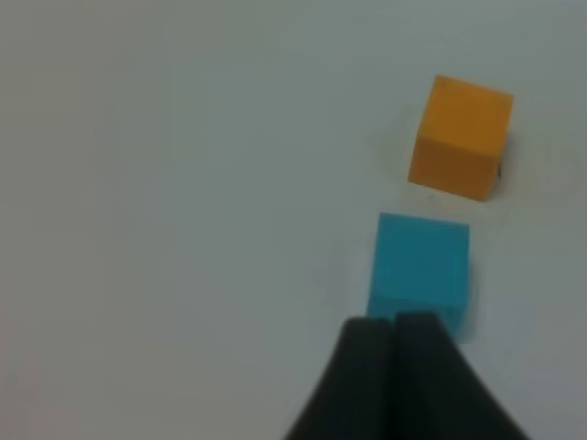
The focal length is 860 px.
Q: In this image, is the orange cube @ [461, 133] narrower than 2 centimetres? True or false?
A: False
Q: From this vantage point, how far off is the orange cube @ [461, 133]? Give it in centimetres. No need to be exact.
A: Approximately 40 centimetres.
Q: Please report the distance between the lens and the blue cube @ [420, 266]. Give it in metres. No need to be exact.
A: I'd estimate 0.36 metres.
